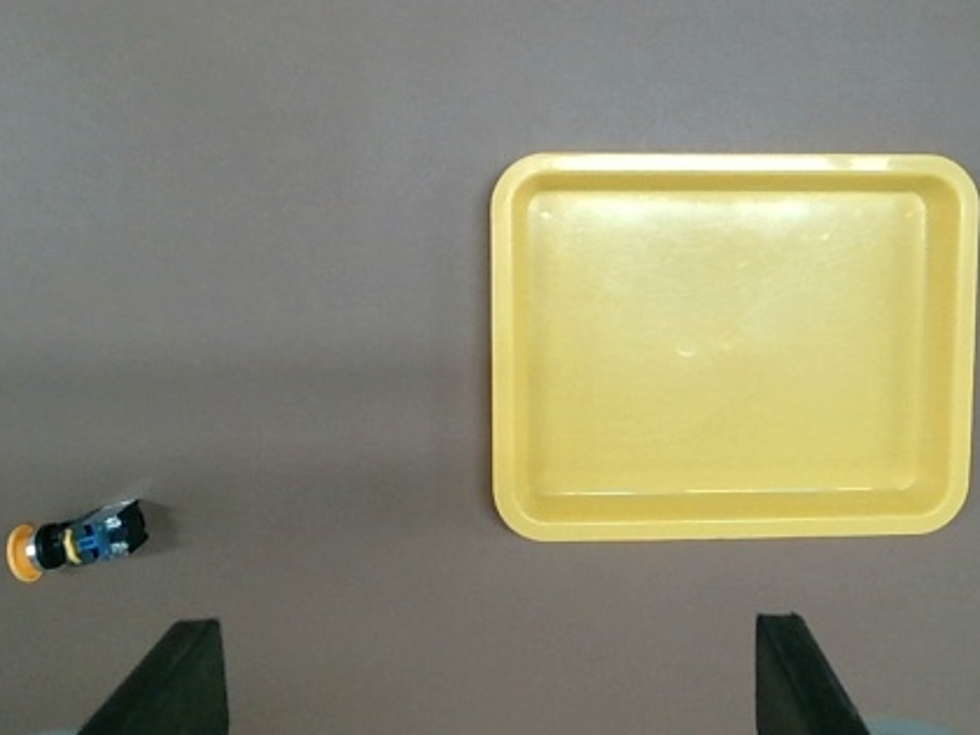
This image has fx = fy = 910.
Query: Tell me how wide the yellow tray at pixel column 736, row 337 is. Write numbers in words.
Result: Three hundred thirty millimetres
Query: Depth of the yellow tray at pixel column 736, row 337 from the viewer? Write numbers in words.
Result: Six hundred forty-one millimetres
